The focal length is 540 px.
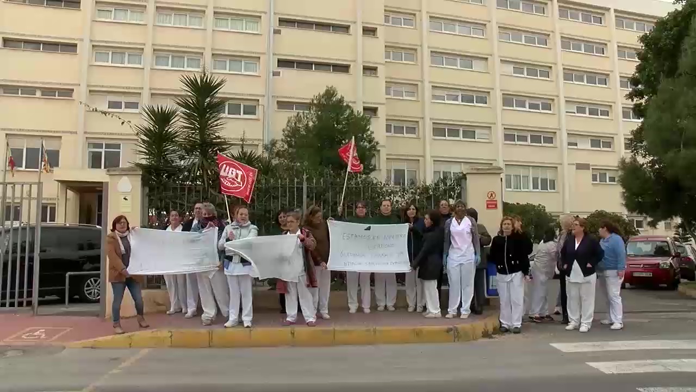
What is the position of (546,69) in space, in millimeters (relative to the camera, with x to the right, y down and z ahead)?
(15153, -9666, 41312)

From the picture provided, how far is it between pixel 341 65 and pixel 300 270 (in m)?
27.6

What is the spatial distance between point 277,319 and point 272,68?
85.3ft

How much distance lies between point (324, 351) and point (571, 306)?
4242 millimetres

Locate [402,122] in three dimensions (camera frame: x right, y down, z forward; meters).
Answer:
(3.75, -5.07, 37.47)

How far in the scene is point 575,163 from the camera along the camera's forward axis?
41594 millimetres

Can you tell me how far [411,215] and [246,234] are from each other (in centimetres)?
295

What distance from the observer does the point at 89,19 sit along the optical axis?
30.0 m

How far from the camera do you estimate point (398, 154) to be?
36.9 metres

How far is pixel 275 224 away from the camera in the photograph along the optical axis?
1000cm

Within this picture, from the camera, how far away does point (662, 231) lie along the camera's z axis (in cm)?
4238

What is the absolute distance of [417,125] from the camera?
37.9m

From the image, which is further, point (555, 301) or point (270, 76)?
point (270, 76)

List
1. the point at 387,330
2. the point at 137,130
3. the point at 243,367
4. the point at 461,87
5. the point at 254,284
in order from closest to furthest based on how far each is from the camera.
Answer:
the point at 243,367, the point at 387,330, the point at 254,284, the point at 137,130, the point at 461,87

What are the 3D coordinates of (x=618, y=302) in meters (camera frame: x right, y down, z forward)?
(4.47, 1.77, 8.93)

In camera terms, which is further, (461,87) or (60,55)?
(461,87)

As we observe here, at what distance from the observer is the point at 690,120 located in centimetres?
1332

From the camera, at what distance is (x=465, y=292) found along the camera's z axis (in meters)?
8.95

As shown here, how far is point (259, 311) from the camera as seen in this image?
9.66 metres

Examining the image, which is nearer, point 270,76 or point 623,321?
point 623,321

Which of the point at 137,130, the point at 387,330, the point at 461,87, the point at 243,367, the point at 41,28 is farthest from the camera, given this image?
the point at 461,87

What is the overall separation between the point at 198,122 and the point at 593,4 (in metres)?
41.5

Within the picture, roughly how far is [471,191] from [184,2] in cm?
2713
